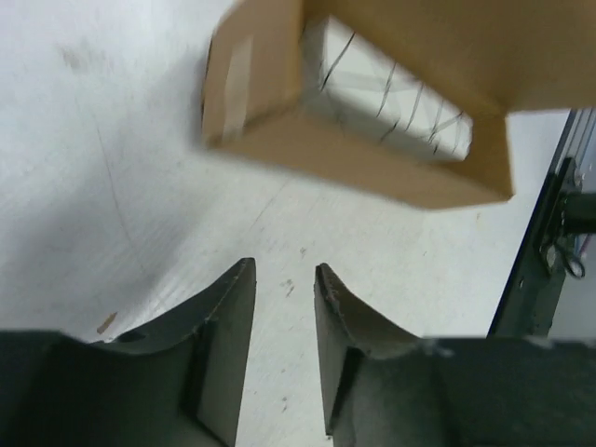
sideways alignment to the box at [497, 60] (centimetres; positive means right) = 12.2
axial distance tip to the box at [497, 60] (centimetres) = 13.2
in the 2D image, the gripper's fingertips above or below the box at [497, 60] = below
